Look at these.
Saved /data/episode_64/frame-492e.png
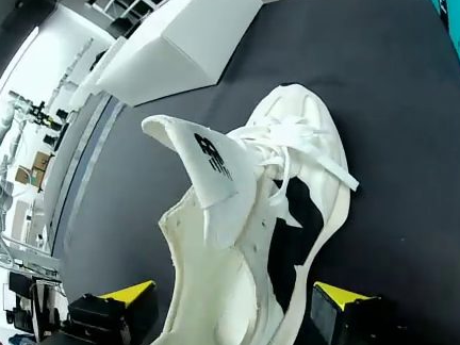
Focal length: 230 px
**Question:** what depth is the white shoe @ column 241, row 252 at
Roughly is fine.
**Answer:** 10 centimetres

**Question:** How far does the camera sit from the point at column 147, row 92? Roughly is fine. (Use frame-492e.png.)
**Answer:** 50 centimetres

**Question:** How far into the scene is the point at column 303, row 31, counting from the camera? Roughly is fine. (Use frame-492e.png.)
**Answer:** 32 centimetres

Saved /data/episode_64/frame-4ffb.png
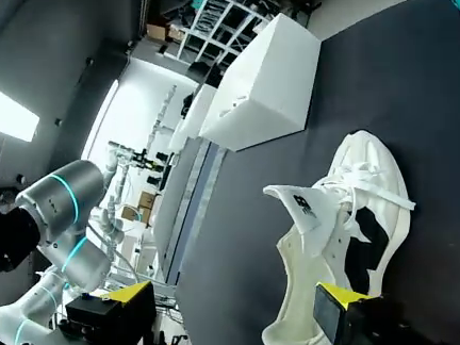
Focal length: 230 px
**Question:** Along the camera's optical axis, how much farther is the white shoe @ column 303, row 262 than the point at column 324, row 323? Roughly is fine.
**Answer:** 13 centimetres

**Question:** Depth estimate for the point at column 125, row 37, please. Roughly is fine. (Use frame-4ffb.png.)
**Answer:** 402 centimetres

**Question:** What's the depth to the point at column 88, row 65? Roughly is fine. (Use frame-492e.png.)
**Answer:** 336 centimetres

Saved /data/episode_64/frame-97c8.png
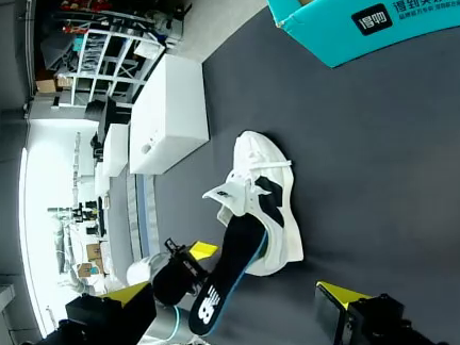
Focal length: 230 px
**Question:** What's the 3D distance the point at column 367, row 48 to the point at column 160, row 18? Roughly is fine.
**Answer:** 345 centimetres

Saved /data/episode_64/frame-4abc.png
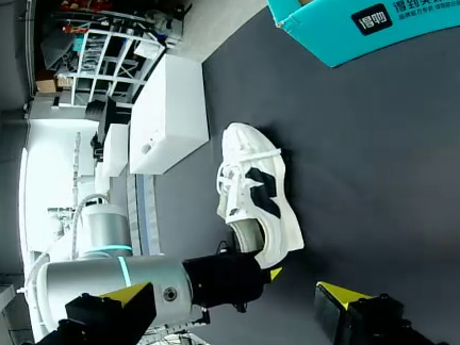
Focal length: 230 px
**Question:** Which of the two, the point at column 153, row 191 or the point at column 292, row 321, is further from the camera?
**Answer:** the point at column 153, row 191

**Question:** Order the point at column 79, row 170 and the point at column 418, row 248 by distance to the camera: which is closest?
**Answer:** the point at column 418, row 248

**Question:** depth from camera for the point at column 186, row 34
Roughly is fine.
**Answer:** 276 centimetres

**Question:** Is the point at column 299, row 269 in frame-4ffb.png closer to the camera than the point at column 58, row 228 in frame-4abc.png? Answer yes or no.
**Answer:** yes

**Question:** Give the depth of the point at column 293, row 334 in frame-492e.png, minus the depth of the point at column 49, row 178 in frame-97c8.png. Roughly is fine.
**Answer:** -332 centimetres

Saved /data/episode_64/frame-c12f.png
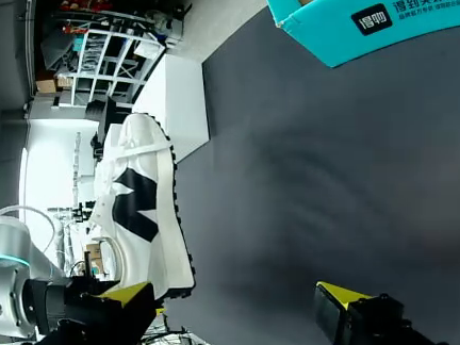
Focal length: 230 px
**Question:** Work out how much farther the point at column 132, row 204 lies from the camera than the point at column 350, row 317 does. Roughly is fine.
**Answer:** 19 centimetres

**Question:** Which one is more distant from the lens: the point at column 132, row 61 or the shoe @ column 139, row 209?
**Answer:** the point at column 132, row 61

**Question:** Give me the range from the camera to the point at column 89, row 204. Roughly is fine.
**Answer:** 341 centimetres

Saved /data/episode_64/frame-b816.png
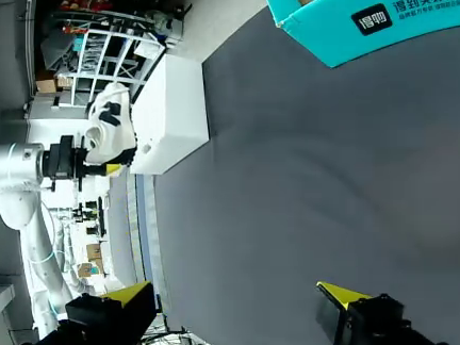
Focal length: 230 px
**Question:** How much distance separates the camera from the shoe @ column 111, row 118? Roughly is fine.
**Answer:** 49 centimetres

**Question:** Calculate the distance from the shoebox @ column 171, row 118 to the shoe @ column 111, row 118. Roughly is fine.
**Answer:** 16 centimetres

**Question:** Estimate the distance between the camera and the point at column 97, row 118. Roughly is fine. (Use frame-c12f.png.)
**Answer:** 395 centimetres

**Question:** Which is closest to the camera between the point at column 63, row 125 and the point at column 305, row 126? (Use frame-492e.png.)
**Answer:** the point at column 305, row 126

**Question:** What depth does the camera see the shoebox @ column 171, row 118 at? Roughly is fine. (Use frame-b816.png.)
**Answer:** 58 centimetres

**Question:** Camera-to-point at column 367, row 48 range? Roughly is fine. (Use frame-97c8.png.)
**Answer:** 29 centimetres

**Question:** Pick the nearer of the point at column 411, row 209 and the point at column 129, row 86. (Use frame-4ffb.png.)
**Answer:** the point at column 411, row 209

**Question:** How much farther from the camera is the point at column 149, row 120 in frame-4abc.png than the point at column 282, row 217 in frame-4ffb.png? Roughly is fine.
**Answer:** 42 centimetres

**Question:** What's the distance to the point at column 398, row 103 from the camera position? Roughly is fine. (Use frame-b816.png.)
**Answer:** 26 centimetres

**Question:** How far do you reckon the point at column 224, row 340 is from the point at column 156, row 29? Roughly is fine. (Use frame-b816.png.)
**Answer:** 356 centimetres

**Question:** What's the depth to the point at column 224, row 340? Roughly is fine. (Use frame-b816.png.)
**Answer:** 55 centimetres

